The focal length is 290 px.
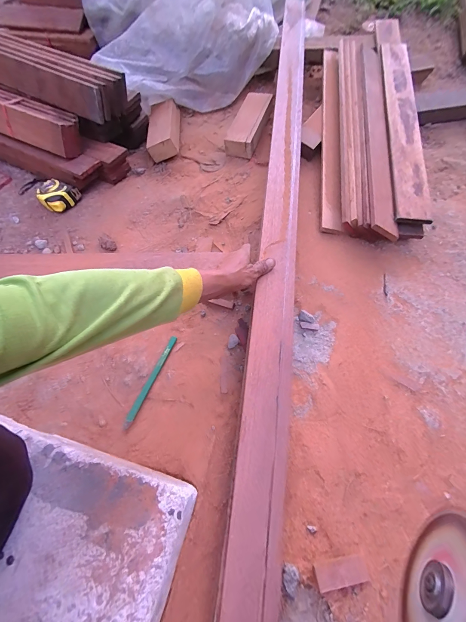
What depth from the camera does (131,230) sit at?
2.136 feet

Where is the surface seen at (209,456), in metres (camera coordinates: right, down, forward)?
(-0.035, 0.214, 0.429)

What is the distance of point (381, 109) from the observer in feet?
2.285

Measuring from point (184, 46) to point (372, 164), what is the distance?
574 millimetres

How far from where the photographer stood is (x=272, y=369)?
1.422ft

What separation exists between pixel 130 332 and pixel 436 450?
1.513ft

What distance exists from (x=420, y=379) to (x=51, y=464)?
537mm

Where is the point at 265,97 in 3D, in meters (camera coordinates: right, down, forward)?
(0.087, -0.579, 0.791)

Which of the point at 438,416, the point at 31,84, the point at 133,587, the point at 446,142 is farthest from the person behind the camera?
the point at 446,142

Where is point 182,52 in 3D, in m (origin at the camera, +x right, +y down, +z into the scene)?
(-0.130, -0.673, 0.760)

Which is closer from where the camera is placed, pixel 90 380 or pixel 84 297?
pixel 84 297

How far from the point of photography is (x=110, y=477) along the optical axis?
0.342 m

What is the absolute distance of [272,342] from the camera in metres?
0.451

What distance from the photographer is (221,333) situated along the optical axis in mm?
545

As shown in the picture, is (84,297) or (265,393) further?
(265,393)

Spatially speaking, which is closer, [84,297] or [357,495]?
[84,297]

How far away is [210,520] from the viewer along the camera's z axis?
1.301 feet

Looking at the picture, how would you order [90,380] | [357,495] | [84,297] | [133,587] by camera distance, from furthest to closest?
[90,380]
[357,495]
[133,587]
[84,297]

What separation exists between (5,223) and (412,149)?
3.064 feet

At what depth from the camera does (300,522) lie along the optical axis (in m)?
0.396

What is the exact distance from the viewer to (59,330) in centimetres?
24.4

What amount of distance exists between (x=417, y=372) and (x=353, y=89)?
0.708 m

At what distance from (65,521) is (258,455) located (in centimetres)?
23.1
